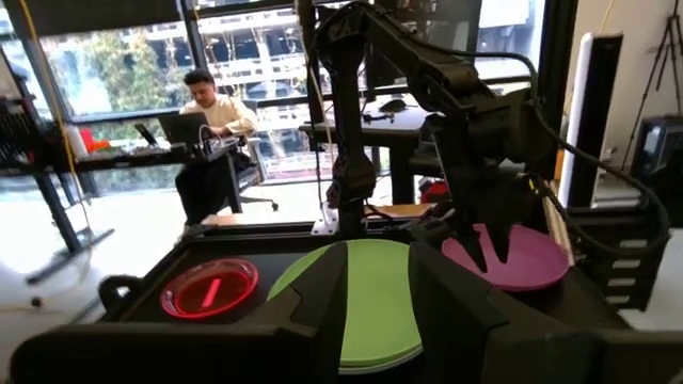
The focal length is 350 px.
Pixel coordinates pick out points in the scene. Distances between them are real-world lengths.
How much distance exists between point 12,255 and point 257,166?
212.9 cm

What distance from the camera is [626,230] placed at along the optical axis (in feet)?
2.137

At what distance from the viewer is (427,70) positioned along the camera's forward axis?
1.447 ft

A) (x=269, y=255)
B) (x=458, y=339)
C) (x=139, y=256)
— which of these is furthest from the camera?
(x=139, y=256)

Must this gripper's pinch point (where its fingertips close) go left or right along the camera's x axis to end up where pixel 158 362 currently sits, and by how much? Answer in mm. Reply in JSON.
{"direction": "left", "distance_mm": 30}

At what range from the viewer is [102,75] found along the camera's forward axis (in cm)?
324.2

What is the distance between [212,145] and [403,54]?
6.402 ft

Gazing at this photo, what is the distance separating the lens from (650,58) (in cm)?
290.3

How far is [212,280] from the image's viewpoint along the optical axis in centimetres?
63.6

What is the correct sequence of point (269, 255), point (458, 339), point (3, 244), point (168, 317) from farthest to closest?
1. point (3, 244)
2. point (269, 255)
3. point (168, 317)
4. point (458, 339)

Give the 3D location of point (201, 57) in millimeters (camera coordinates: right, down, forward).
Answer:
(-1339, -1292, 3205)

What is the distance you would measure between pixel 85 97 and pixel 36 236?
4.456 ft

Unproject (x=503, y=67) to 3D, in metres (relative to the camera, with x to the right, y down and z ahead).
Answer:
(1.471, -1.186, 3.185)

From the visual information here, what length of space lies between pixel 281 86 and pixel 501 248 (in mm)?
3164

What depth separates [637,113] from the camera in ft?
9.940

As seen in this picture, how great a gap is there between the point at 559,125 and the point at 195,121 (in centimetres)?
210.5

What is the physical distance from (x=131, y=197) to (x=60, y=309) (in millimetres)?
1774

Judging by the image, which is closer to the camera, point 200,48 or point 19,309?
point 19,309

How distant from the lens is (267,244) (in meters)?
0.733

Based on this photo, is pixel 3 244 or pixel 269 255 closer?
pixel 269 255

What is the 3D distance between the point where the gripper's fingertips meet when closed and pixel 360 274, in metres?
0.499

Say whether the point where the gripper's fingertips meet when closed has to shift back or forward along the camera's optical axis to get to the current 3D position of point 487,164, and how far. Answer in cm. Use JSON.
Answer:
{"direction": "forward", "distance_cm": 31.4}

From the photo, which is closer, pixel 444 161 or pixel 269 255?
pixel 444 161

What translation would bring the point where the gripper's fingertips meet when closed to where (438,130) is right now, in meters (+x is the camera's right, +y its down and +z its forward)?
(0.109, -0.102, 0.331)

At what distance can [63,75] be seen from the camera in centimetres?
323.6

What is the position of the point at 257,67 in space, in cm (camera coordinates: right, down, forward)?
(-81.8, -120.4, 324.5)

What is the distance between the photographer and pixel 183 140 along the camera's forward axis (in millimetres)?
2155
